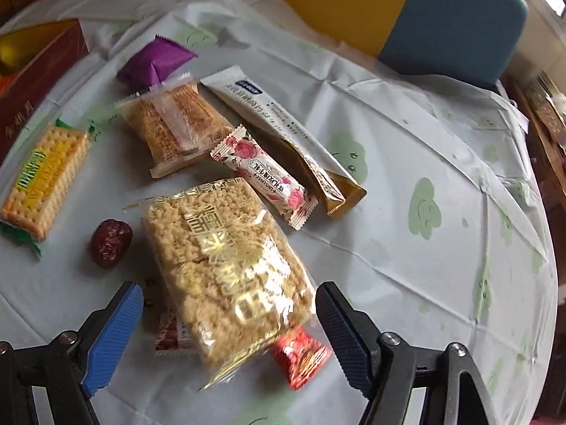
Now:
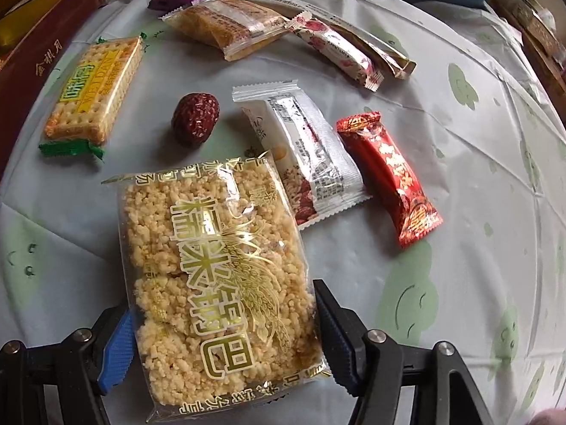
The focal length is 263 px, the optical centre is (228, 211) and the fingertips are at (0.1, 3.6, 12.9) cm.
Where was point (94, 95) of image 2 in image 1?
[39, 193]
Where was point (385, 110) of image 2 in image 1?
[303, 251]
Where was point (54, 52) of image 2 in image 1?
[24, 113]
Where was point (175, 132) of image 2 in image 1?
[93, 250]
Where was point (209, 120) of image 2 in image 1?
[118, 248]
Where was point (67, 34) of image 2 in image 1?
[45, 87]
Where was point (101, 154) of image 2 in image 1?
[39, 250]
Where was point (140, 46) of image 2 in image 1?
[86, 141]
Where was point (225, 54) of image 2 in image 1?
[153, 173]
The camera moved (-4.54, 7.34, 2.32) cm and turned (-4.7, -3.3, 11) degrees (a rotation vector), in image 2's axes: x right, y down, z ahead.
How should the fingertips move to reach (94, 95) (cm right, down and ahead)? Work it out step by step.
Same point in image 1: (39, 193)
Lens distortion: too large to triangulate
Estimated depth ≈ 13.9 cm
Right of the camera ≈ -8.5 cm
Down from the camera ≈ -7.3 cm
Offset = (right, down, depth) − fingertips = (-8.5, -7.3, 13.9) − (0.1, 3.6, 12.9) = (-8.6, -10.9, 1.0) cm
Between the fingers? no
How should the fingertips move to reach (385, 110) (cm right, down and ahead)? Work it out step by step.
Same point in image 1: (303, 251)
Lens distortion: too large to triangulate
Estimated depth ≈ 15.2 cm
Right of the camera ≈ 11.1 cm
Down from the camera ≈ -7.1 cm
Offset = (right, down, depth) − fingertips = (11.1, -7.1, 15.2) − (0.1, 3.6, 12.9) = (11.0, -10.7, 2.3) cm
Between the fingers? no
